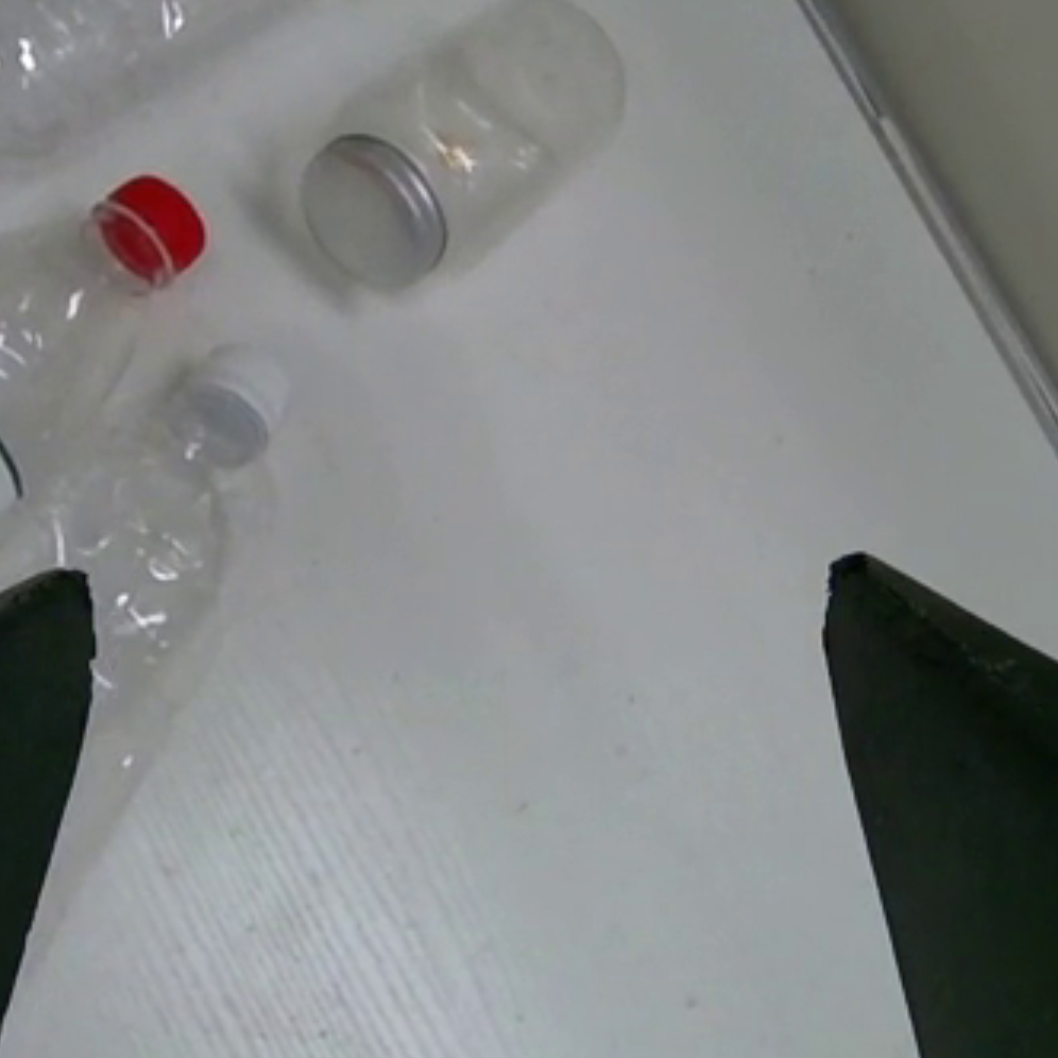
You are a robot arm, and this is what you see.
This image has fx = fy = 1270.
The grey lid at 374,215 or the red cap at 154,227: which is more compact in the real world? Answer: red cap
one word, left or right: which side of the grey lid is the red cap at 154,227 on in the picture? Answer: left
